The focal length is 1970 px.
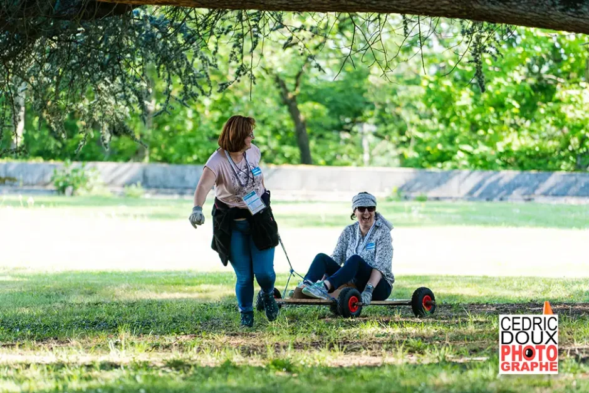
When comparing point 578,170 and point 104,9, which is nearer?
point 104,9

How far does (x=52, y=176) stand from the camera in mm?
66125

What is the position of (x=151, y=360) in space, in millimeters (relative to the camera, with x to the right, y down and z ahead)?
(-917, 1052, 12609)

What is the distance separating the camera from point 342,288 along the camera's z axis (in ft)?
58.0

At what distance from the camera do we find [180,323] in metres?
16.7

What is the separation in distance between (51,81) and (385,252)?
7.15m

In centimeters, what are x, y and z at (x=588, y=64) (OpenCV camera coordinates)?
(996, -446, 6675)

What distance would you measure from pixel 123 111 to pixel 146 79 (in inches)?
22.5

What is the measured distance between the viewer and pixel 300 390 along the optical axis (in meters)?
10.5

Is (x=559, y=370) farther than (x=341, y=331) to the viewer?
No

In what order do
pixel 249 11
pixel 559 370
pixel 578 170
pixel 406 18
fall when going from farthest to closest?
1. pixel 578 170
2. pixel 249 11
3. pixel 406 18
4. pixel 559 370

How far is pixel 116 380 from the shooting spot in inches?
435

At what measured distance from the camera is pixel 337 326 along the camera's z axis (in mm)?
15875

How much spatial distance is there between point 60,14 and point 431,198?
47757mm

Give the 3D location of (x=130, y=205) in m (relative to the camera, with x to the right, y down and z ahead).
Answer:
(-4.62, 0.25, 55.47)

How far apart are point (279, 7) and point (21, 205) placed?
126ft

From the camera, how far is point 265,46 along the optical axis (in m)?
74.9

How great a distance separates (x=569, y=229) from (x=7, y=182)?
29.1 m

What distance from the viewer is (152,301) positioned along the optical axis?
2050 cm

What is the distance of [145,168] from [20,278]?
43487mm

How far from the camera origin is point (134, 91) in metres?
24.3

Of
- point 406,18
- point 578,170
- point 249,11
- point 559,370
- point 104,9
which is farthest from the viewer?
point 578,170
